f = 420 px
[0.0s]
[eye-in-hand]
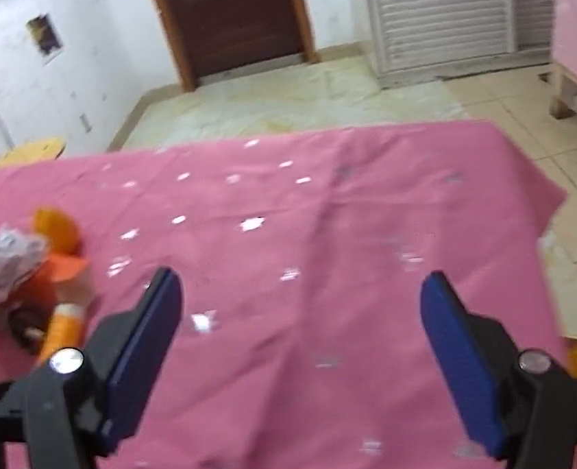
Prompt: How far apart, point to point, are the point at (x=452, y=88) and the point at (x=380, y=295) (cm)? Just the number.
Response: 197.4

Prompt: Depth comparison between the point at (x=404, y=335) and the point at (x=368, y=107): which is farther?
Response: point at (x=368, y=107)

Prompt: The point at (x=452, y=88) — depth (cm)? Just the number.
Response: 187.1

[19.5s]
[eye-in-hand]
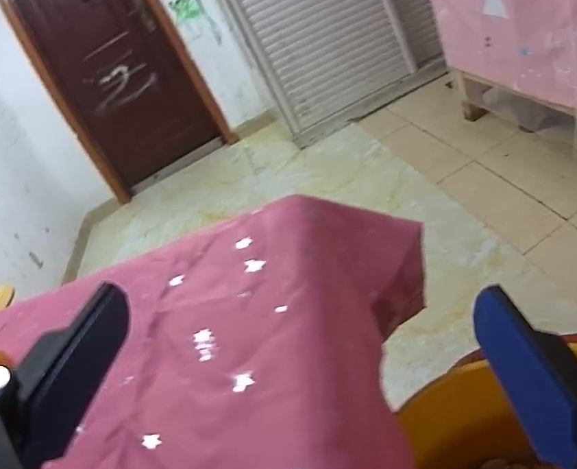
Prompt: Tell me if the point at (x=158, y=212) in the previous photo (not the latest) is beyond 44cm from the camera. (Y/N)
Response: N.

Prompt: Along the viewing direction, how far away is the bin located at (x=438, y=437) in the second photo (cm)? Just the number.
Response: 30.9

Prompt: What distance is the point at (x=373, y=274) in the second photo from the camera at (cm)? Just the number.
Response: 35.8

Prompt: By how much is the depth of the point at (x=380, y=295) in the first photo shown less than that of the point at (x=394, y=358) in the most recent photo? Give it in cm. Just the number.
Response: 84.2

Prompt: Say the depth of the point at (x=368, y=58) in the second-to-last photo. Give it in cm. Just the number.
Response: 219.8

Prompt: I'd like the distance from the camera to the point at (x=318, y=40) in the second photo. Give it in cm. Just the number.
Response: 189.9

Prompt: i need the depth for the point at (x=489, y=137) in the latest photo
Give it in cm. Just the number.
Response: 152.1

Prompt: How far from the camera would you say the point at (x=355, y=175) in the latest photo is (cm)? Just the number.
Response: 176.8

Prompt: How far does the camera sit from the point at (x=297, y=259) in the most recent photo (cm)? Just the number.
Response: 28.3

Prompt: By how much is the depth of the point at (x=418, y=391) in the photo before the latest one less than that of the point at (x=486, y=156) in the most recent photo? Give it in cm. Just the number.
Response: 129.1

